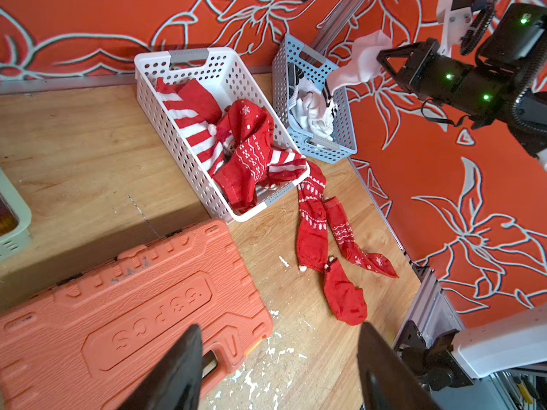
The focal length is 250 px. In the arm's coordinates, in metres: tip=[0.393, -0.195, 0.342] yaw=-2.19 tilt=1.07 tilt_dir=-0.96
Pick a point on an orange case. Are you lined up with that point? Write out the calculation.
Orange case: pixel (73, 348)
Spot straight below the gripper: (163, 339)
Gap right in the image: about -0.084 m
Gap up in the image: about -0.008 m
Image right, in the arm's axes = (cos(yaw), sin(yaw)) = (cos(-2.19), sin(-2.19)) = (-0.580, -0.814)
Image up, in the arm's axes = (-sin(yaw), cos(yaw)) = (0.814, -0.580)
Move = gap right * image right + gap up * image up = -0.084 * (-0.580, -0.814) + (-0.008) * (0.814, -0.580) = (0.042, 0.073) m
Target = tip + move = (0.393, -0.195) + (0.042, 0.073) = (0.435, -0.122) m
Distance to move = sqrt(0.042^2 + 0.073^2) = 0.084 m
Lined up (within 0.02 m)? 0.084 >= 0.02, so no
